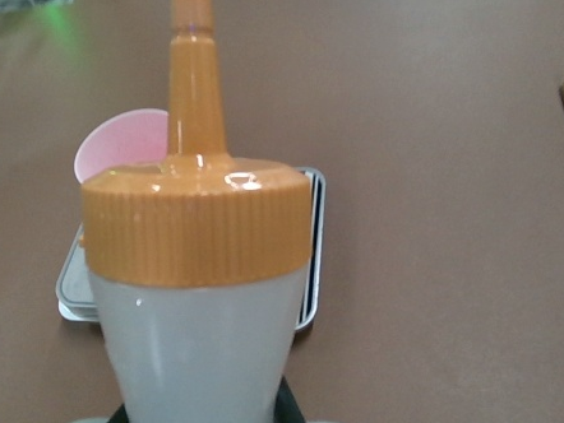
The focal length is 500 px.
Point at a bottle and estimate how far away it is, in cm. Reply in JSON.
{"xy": [198, 235], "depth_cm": 9.9}
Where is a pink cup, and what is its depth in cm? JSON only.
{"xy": [133, 136], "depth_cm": 34.1}
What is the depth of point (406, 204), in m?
0.402
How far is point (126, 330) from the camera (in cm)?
10.9
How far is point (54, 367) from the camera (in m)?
0.380
